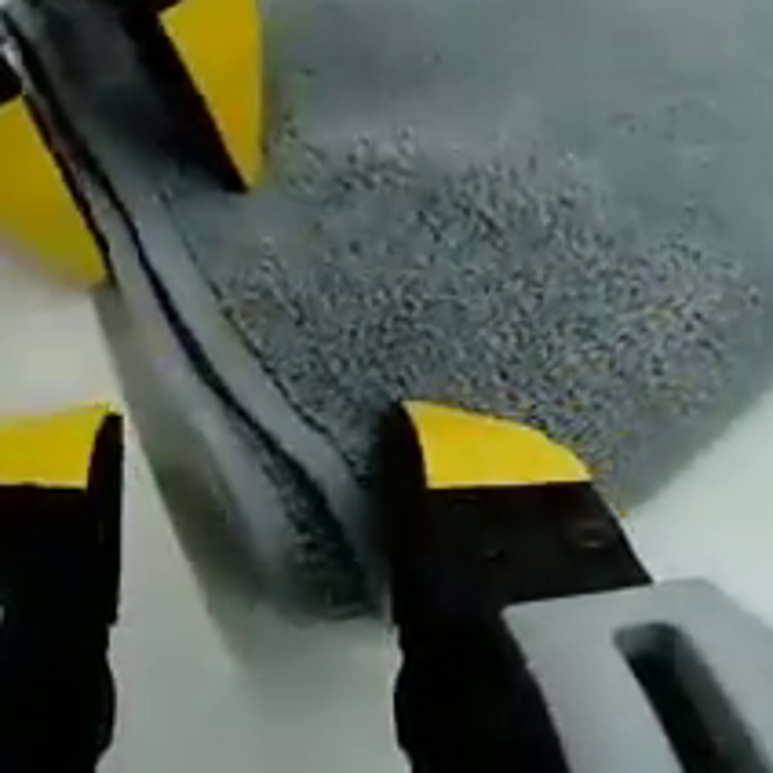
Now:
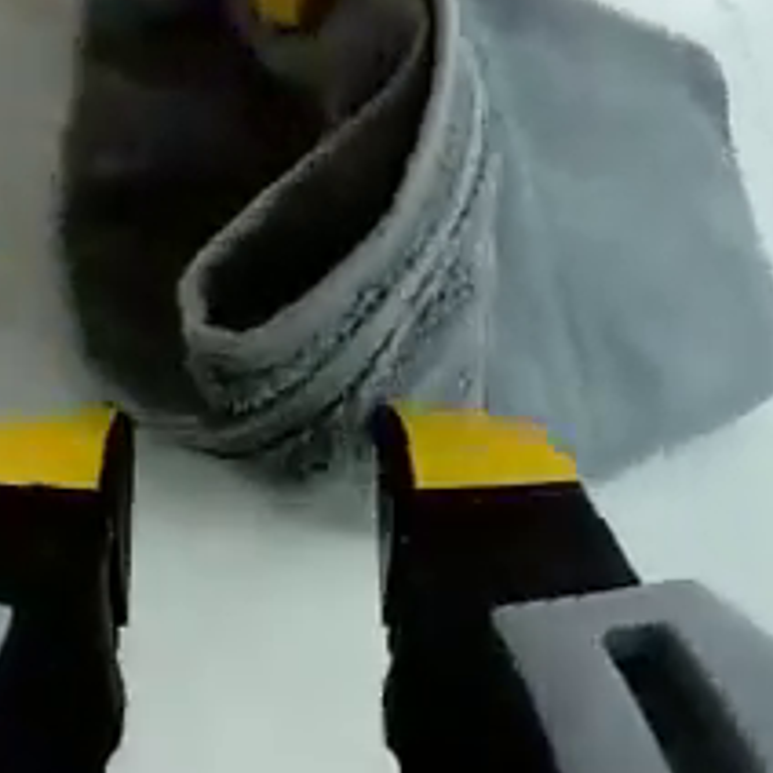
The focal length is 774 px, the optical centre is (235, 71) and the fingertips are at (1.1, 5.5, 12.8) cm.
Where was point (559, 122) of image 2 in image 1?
out of view
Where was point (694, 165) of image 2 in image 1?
out of view
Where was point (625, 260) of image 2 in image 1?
out of view
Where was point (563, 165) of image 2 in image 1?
out of view
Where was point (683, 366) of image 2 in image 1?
out of view
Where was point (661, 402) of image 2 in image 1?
out of view
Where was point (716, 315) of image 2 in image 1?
out of view
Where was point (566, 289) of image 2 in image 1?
[767, 60]
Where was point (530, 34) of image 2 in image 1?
out of view
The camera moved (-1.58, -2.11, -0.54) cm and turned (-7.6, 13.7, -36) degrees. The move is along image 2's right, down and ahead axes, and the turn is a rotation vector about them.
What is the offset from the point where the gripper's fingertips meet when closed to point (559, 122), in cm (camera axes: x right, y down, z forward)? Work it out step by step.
Same point in image 1: out of view, so can't triangulate
Depth by eye ≈ 24.8 cm
Right of the camera ≈ 11.1 cm
Down from the camera ≈ 1.7 cm
Offset = (right, down, depth) - fingertips = (11.1, 1.7, 24.8) - (1.1, 5.5, 12.8) = (10.0, -3.8, 12.0) cm
Is that point where the fingertips would close? no
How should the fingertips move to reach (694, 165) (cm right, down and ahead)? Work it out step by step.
Same point in image 1: out of view, so can't triangulate
Depth by eye ≈ 29.4 cm
Right of the camera ≈ 20.1 cm
Down from the camera ≈ 4.1 cm
Offset = (right, down, depth) - fingertips = (20.1, 4.1, 29.4) - (1.1, 5.5, 12.8) = (19.0, -1.4, 16.6) cm
Is that point where the fingertips would close? no
